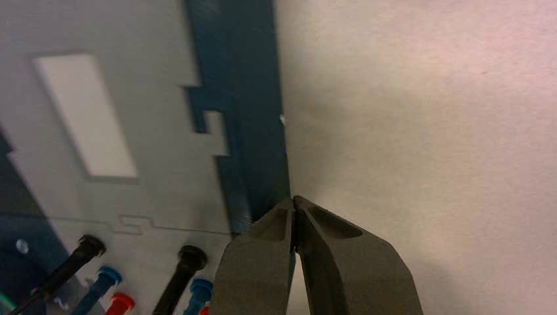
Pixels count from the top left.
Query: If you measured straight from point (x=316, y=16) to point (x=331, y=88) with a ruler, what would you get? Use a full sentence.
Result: The vector from point (x=316, y=16) to point (x=331, y=88) has a length of 1.6 inches.
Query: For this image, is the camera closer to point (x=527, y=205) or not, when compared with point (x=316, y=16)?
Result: Nope.
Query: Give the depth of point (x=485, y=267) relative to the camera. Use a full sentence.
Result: The z-distance from the camera to point (x=485, y=267) is 8.0 inches.
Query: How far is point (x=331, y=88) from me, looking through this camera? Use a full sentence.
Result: The camera sees point (x=331, y=88) at a depth of 6.5 inches.
